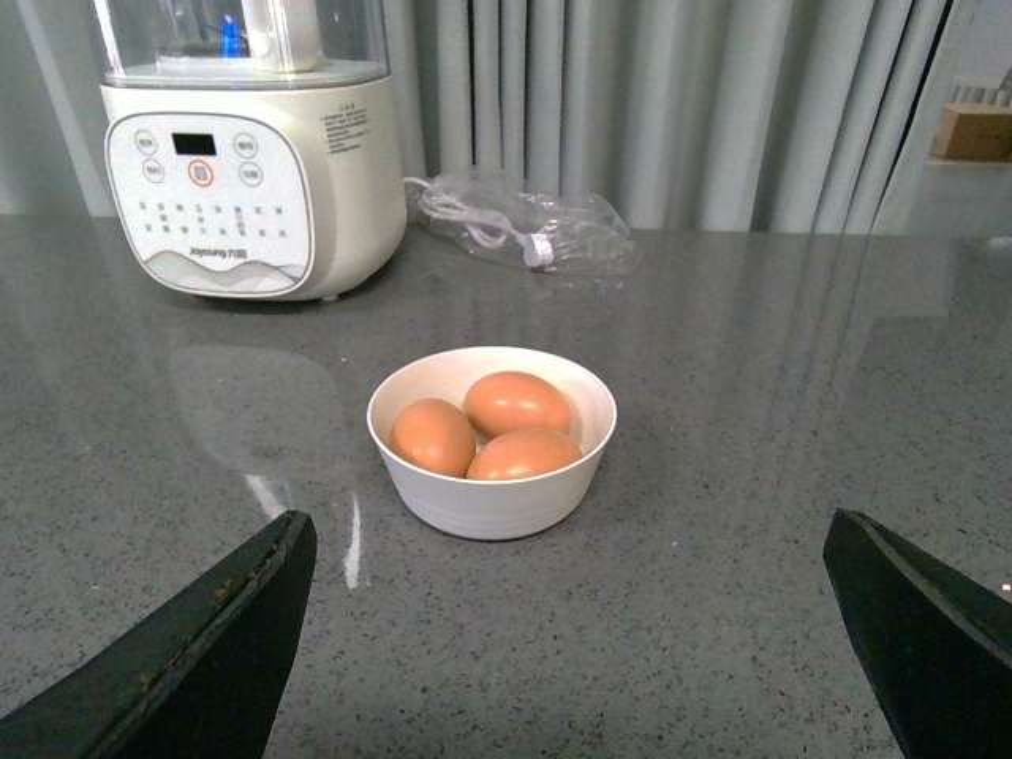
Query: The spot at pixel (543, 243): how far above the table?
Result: Approximately 0.027 metres
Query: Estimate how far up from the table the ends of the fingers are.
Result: Approximately 0.137 metres
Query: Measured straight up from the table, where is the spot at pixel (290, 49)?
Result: Approximately 0.190 metres
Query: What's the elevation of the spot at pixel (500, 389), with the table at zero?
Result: Approximately 0.041 metres
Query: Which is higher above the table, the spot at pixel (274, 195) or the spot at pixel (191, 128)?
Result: The spot at pixel (191, 128)
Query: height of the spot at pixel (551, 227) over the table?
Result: Approximately 0.037 metres
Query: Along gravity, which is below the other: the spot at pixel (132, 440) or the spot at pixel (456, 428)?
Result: The spot at pixel (132, 440)
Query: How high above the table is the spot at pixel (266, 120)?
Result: Approximately 0.150 metres
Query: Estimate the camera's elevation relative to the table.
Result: Approximately 0.207 metres
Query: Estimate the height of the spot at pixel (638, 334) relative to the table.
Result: Approximately 0.000 metres
